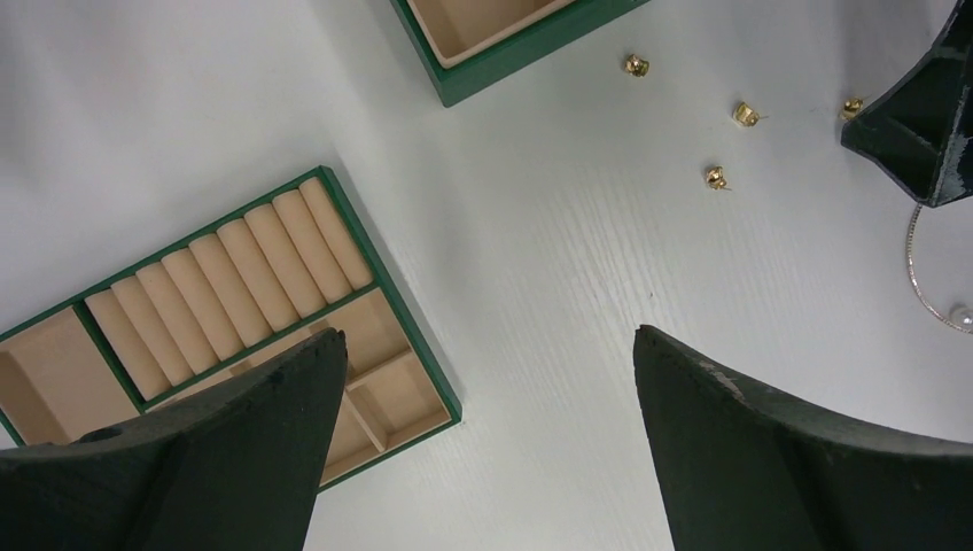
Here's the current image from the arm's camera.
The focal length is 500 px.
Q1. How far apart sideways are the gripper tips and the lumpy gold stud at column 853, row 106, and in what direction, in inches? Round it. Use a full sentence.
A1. The left/right displacement of the lumpy gold stud at column 853, row 106 relative to the tool tip is 8 in right.

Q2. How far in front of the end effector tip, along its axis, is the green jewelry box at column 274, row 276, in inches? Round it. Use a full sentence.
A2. For the fingertips to be even with the green jewelry box at column 274, row 276, the arm must advance 3 in.

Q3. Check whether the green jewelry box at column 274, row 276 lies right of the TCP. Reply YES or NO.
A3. NO

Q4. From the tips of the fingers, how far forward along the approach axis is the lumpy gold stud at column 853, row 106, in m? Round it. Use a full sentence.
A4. The remaining forward travel before the fingers are even with the lumpy gold stud at column 853, row 106 is 0.17 m.

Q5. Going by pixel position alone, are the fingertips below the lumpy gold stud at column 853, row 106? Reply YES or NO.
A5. YES.

